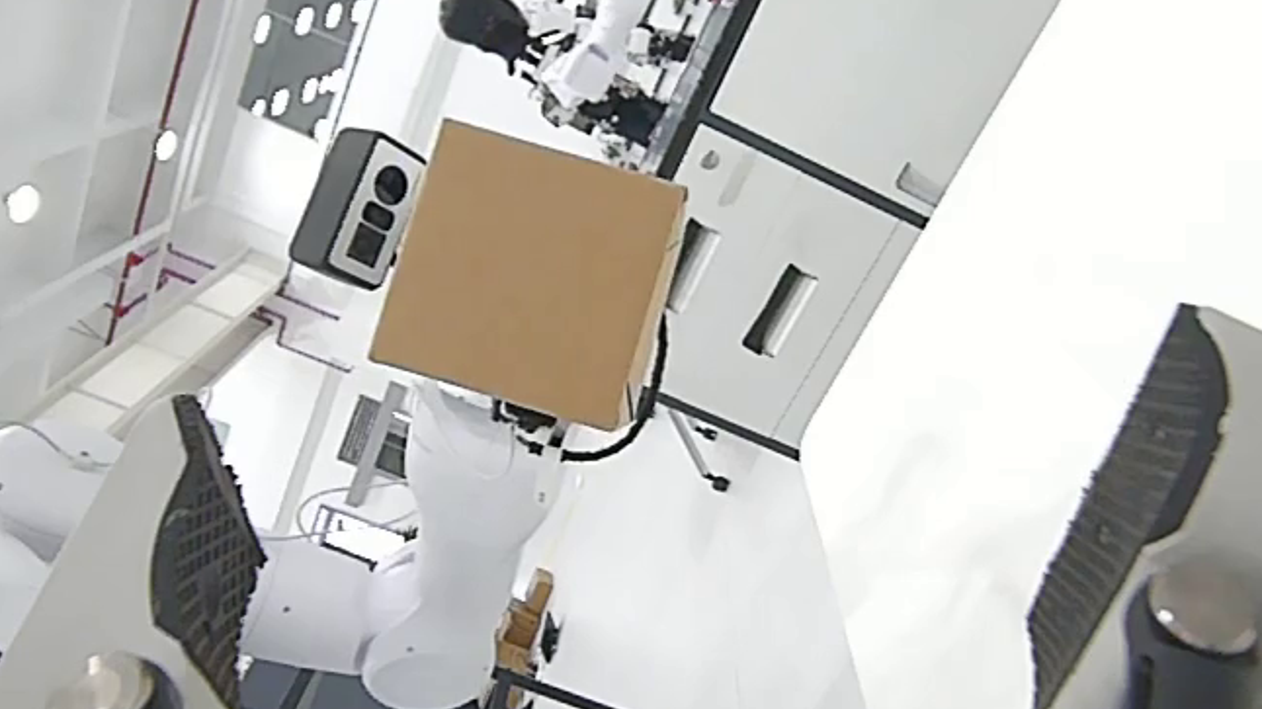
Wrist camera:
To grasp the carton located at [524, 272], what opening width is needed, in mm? ~84 mm
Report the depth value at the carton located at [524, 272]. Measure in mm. ~289 mm
